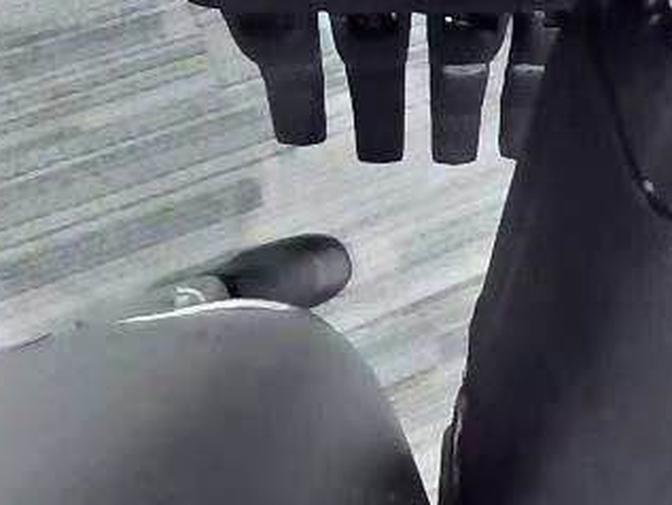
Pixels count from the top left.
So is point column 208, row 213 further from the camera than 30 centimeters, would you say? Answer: yes
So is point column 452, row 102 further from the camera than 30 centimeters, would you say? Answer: no
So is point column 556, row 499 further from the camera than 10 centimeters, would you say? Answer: no
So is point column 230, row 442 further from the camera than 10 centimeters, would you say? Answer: no
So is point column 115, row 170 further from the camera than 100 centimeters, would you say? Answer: no
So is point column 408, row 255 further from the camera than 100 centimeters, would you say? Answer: no
